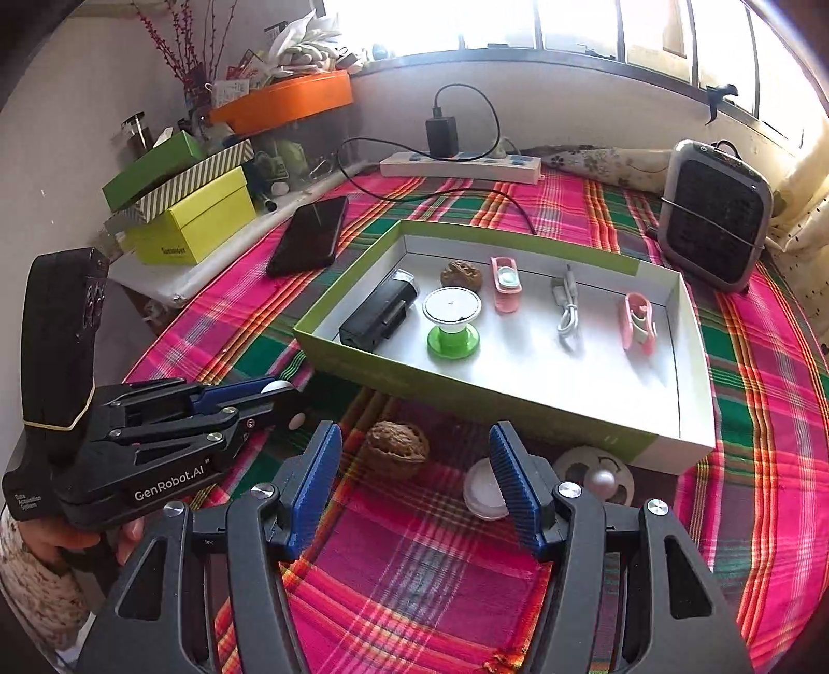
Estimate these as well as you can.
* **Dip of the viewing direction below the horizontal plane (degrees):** 45
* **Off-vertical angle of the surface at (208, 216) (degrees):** 3
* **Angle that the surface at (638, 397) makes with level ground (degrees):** 1
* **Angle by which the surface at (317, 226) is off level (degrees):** 3
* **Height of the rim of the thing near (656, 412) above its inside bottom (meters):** 0.035
